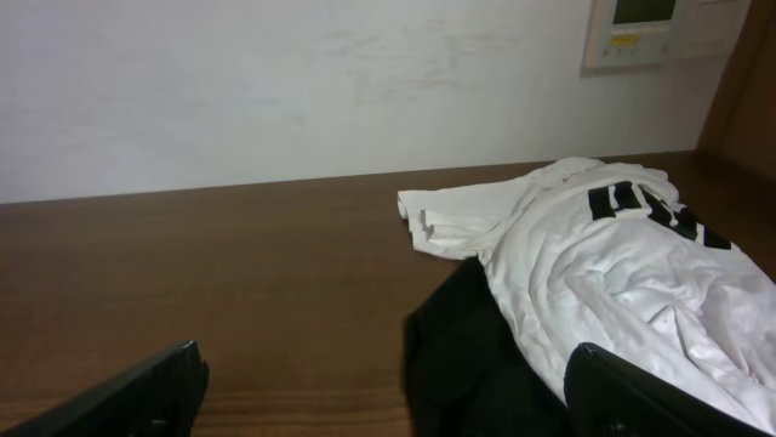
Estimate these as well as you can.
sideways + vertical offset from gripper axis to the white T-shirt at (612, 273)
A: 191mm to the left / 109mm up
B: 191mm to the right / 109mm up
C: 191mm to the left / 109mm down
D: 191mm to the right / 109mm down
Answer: D
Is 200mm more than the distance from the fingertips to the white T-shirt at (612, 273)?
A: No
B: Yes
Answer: A
